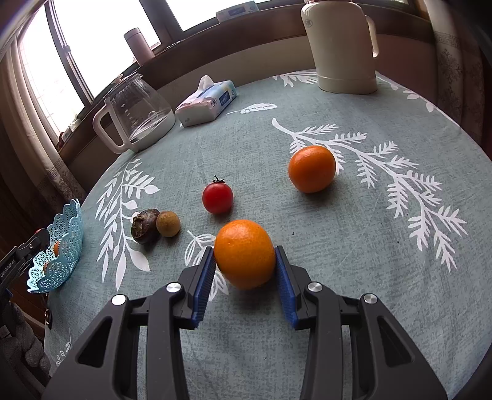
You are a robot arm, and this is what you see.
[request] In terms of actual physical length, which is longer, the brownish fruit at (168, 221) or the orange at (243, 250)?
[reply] The orange
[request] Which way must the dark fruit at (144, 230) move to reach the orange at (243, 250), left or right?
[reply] Right
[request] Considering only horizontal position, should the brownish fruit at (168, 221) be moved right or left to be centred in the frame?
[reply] Right
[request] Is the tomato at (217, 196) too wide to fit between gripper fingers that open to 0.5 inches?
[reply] Yes
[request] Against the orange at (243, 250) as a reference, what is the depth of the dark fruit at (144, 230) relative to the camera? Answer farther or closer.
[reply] Farther
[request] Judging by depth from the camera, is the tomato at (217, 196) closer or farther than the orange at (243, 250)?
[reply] Farther
